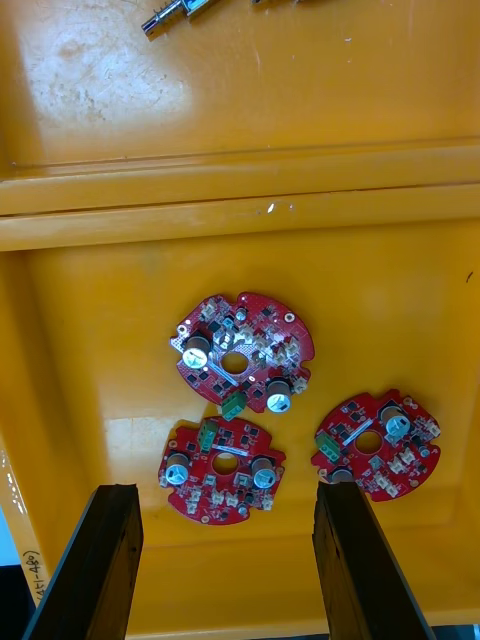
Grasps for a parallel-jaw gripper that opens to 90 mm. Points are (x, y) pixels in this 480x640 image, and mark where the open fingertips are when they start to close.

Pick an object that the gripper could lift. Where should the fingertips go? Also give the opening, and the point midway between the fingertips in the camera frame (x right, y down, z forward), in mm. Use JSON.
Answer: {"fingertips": [[219, 527], [282, 451]], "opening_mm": 89, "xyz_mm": [15, 141, 305]}

